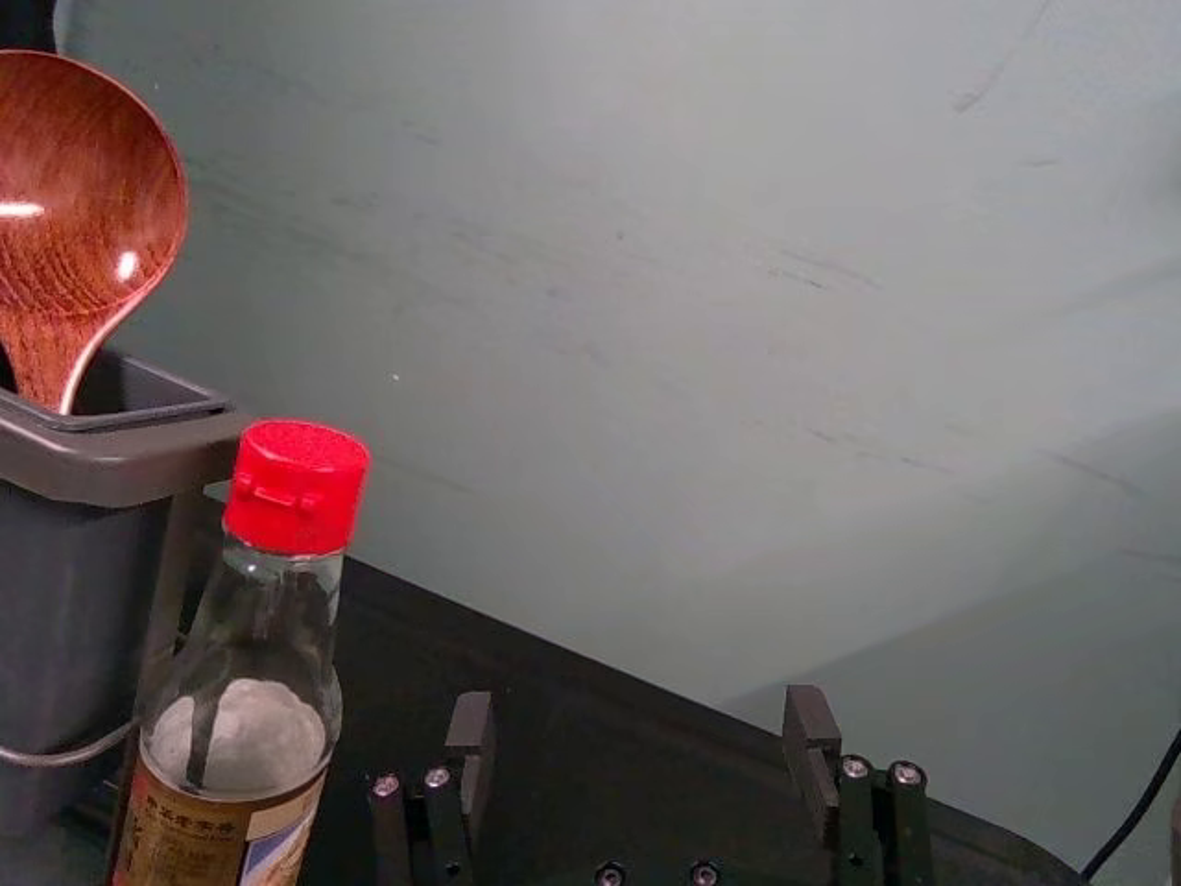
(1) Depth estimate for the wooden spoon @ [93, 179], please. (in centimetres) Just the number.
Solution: 19.7
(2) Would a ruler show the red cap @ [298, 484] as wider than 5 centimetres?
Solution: no
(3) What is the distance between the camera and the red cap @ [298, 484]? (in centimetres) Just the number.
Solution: 15.9
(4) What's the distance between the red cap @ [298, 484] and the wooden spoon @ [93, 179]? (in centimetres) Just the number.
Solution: 11.5
